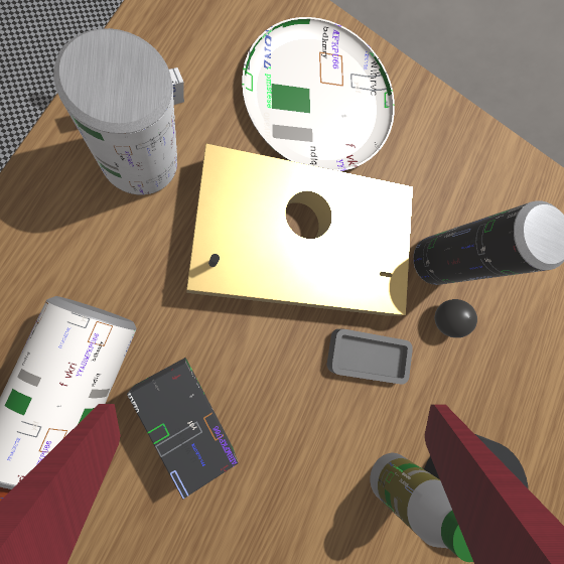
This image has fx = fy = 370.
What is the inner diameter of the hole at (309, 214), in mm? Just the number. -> 44
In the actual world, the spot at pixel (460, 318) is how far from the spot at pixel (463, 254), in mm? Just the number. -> 73
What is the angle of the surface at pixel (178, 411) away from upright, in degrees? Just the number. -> 90
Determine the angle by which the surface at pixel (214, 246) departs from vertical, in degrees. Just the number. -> 90
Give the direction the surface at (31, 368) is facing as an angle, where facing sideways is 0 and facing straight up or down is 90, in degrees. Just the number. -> 61
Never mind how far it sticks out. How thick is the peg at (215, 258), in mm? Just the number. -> 7
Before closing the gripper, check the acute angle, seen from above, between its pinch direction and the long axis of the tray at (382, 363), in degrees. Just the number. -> 10
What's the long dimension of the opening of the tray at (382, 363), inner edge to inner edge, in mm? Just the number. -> 72
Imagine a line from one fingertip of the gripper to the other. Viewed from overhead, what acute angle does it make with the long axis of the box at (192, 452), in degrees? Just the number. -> 62
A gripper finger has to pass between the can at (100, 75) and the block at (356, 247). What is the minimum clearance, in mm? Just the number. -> 23
